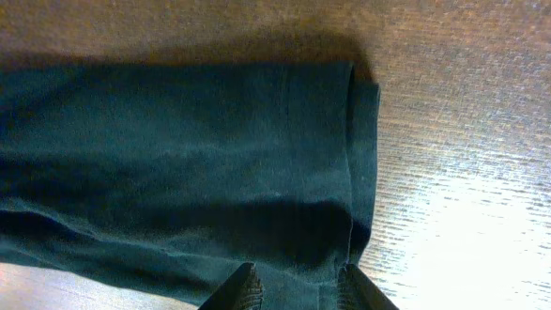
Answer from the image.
In the left-right direction, the flat cloth at pixel (169,159) is displaced from the claw by 0.060 metres left.
To line up on the flat cloth at pixel (169,159), the camera view shows the gripper should go up.
For the fingertips to be even with the flat cloth at pixel (169,159), the arm must advance 0.059 metres.
